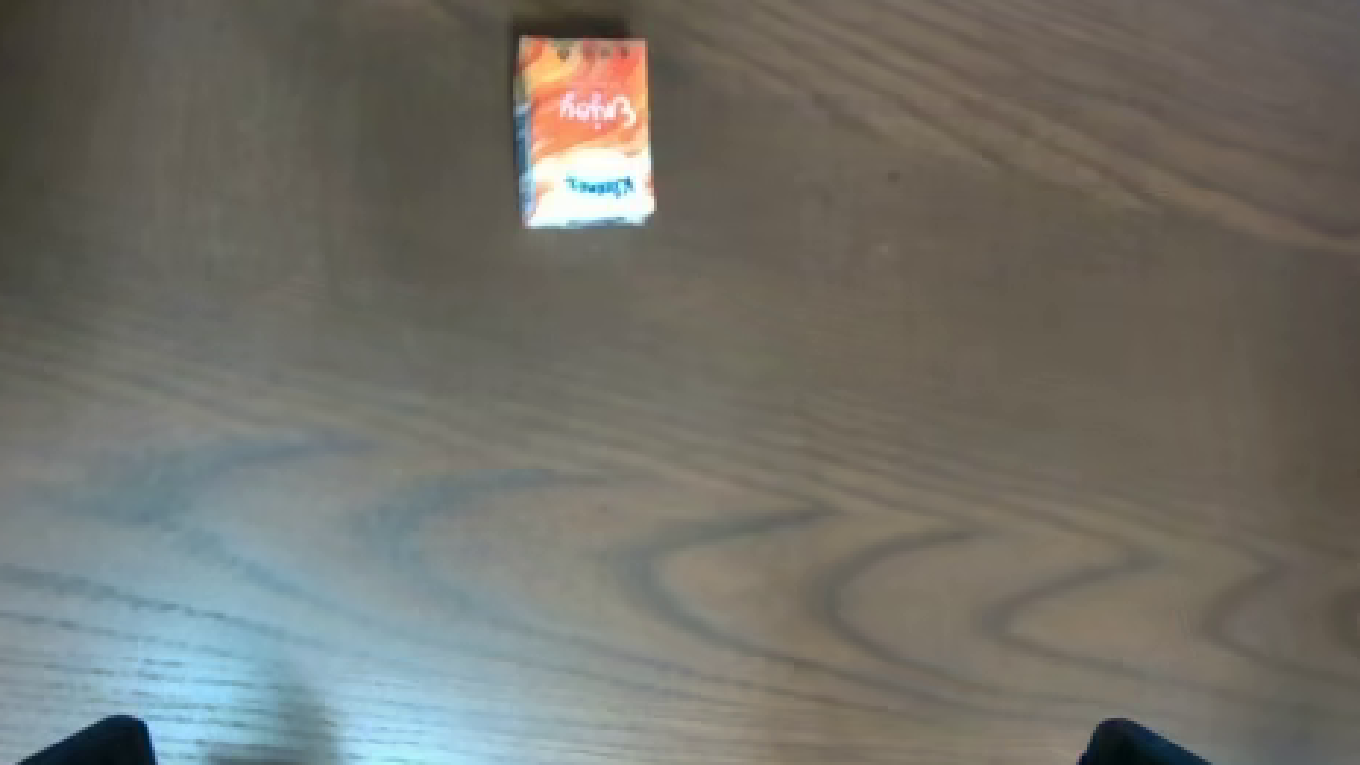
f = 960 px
Does the orange packet surpass 3 cm in width? Write 1 for yes and 0 for no. 1
From end to end, how long is the orange packet? 7.6 cm.
